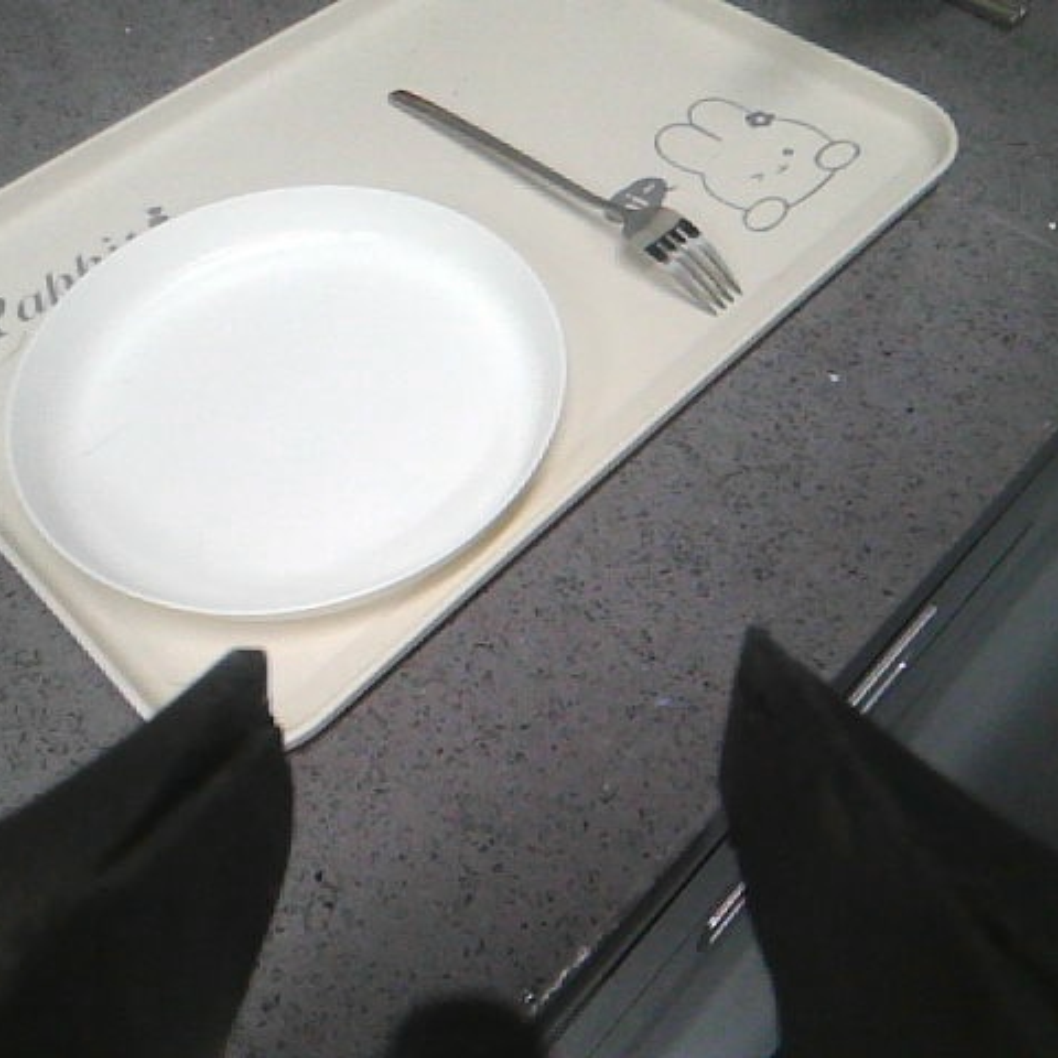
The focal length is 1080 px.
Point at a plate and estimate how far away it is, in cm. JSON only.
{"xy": [296, 395], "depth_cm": 37.5}
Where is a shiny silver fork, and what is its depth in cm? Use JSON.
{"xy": [653, 230], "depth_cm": 39.6}
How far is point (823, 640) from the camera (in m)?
0.319
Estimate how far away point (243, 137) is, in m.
0.462
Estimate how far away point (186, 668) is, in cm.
32.0
